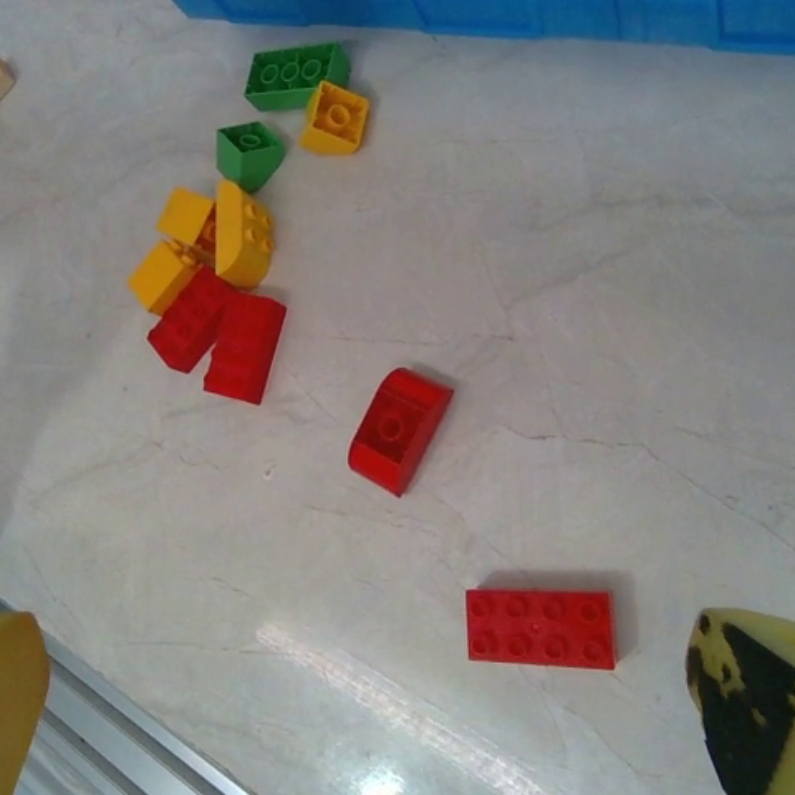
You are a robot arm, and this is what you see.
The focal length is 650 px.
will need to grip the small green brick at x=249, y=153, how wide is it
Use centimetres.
4.4
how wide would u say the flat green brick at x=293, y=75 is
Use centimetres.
4.0
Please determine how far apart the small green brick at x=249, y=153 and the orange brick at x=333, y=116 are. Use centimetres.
5.7
